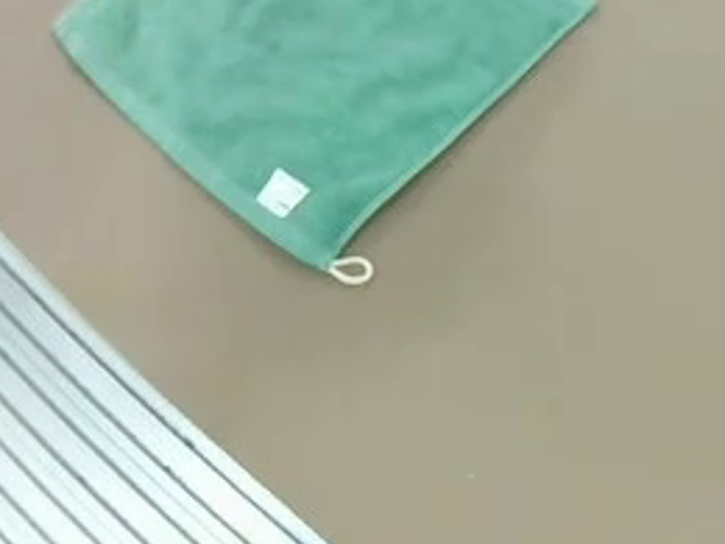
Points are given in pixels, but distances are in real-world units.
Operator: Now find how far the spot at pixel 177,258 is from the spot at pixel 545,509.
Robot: Looks like 33.8 cm.
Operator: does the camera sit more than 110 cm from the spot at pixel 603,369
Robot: Nope
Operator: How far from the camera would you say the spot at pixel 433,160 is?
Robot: I'd estimate 79.7 cm.
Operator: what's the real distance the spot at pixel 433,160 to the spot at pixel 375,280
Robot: It's about 10.8 cm.
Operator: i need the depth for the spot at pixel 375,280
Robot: Roughly 76.9 cm.
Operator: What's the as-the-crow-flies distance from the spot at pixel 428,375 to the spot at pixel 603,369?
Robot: It comes to 13.2 cm.
